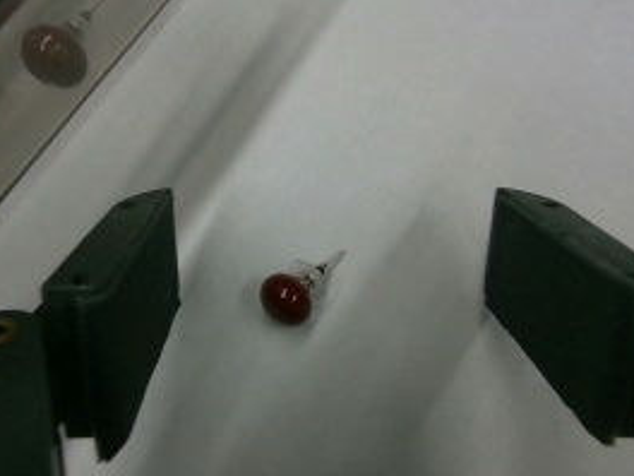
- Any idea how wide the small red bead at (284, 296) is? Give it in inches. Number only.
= 0.4
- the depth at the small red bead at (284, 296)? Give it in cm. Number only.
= 10.4
